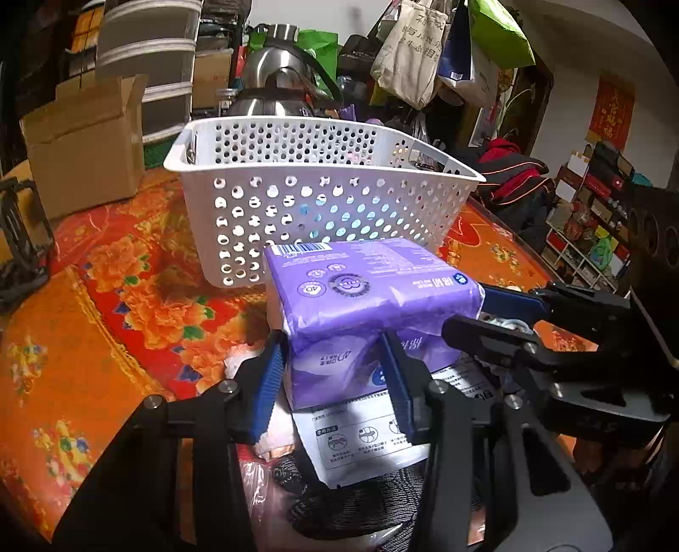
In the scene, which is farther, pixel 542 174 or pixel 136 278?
pixel 542 174

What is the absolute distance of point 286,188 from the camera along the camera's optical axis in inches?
6.38

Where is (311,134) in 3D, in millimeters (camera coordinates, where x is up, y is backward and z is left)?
(187, -333, 30)

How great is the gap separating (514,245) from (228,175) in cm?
50.4

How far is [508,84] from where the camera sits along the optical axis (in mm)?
1468

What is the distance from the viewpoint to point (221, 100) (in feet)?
1.439

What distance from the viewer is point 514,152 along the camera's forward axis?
2.347 ft

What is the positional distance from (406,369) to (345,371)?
0.042 m

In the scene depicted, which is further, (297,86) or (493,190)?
(493,190)

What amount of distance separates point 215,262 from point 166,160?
8.6 cm

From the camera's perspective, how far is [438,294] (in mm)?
130

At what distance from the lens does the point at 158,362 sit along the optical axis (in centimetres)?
15.7

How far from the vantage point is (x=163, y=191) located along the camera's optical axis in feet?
1.132

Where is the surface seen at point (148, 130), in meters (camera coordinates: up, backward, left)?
(0.270, -0.366, 0.365)

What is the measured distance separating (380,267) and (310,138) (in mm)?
270

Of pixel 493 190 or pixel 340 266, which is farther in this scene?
pixel 493 190

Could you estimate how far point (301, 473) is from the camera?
0.105 metres
